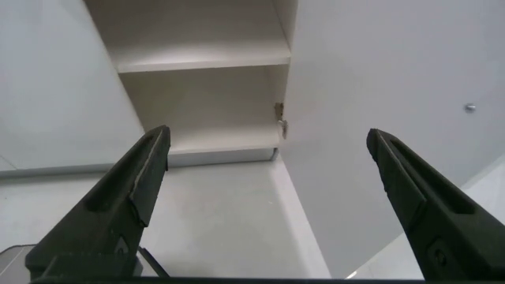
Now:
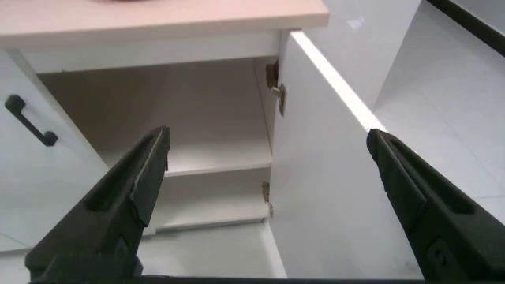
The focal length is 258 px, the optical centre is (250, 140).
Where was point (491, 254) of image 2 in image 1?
on the gripper
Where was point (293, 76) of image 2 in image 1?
out of view
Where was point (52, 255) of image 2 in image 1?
on the gripper
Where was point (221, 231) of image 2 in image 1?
[229, 168]
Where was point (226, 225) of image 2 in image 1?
[234, 162]
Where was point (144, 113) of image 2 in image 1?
[149, 16]
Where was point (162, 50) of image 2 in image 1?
out of view
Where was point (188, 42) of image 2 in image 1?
out of view
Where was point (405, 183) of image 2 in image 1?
on the gripper
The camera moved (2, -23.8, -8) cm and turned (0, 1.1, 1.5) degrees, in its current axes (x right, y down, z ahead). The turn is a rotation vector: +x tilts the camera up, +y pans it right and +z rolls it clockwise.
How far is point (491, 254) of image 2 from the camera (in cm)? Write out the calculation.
Same point in image 1: it moves with the camera, so can't triangulate
Estimated depth ~ 6.3 cm
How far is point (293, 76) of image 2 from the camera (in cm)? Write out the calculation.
Same point in image 1: out of view, so can't triangulate
Estimated depth ~ 38.4 cm
